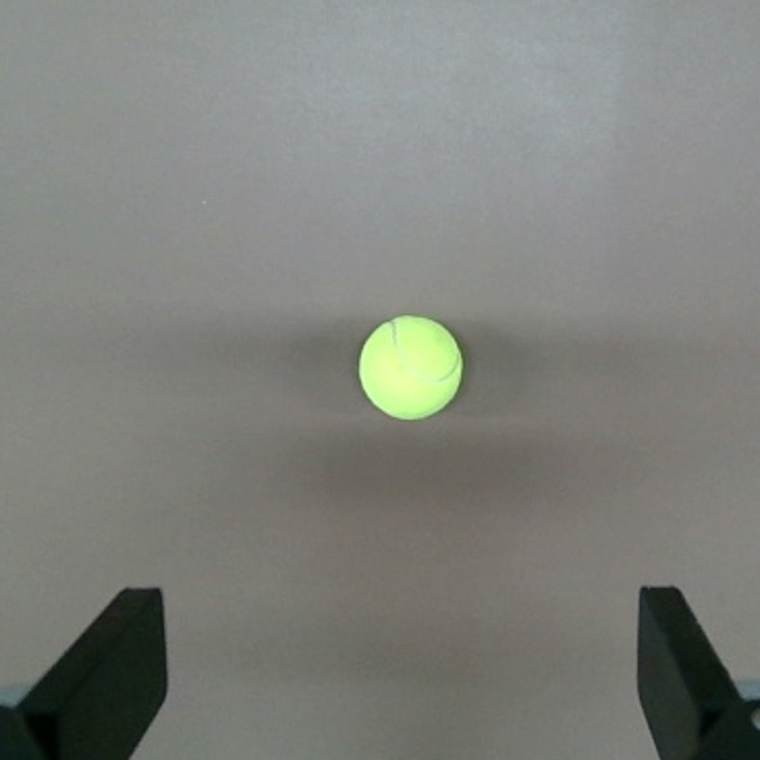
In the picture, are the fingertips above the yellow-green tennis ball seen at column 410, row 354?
no
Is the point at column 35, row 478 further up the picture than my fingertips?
yes
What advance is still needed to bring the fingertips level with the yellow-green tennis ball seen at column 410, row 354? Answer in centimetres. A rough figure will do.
30
